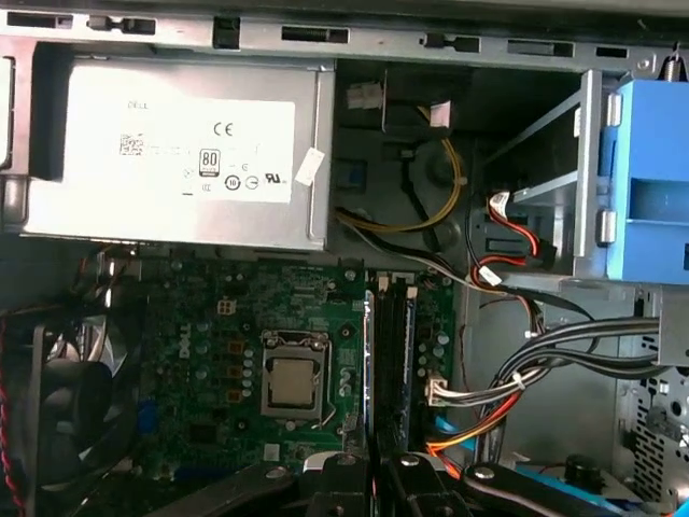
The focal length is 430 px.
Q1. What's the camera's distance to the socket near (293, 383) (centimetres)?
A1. approx. 31.7 centimetres

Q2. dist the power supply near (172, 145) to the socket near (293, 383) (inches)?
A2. approx. 7.8 inches

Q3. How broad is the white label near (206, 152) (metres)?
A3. approx. 0.042 metres

